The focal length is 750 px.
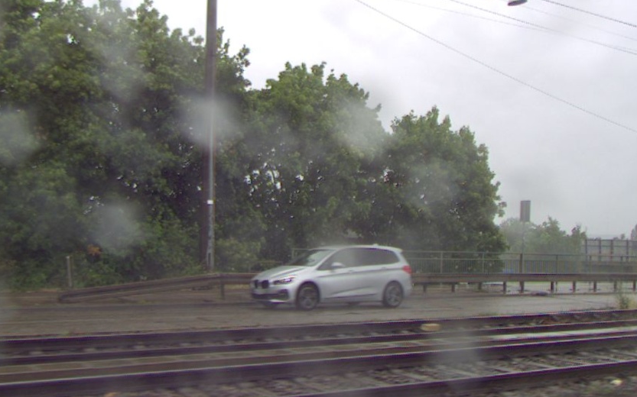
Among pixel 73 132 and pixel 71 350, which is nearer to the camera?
pixel 71 350

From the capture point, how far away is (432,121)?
3537cm

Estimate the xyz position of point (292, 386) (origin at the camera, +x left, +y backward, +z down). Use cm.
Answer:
(27, -760, 184)

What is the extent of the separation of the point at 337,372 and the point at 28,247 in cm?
1555

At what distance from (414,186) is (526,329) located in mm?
22851

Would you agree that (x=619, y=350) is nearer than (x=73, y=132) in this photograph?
Yes

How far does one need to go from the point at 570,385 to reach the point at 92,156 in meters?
17.9

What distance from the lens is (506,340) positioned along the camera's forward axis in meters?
10.9

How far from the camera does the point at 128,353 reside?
9.71m

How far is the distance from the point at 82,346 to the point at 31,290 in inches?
502

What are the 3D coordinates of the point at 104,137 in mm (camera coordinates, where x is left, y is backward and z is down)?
(7236, -24866, -2007)

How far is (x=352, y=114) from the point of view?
34.7 m

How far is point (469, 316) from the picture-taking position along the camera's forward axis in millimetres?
15283

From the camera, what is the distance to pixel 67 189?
22943 mm

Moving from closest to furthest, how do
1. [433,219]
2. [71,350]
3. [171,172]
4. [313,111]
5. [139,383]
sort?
[139,383] < [71,350] < [171,172] < [313,111] < [433,219]

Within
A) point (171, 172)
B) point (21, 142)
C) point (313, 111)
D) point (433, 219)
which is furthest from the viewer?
point (433, 219)

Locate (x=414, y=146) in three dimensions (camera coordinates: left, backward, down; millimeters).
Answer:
(-4015, -32771, -2116)

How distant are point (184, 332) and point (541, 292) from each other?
63.9 feet

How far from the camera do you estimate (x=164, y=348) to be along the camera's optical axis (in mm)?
10226

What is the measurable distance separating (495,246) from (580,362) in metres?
27.6

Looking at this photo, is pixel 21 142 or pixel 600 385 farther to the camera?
pixel 21 142

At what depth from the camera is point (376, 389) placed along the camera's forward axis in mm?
7776

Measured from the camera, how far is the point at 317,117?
97.1 feet
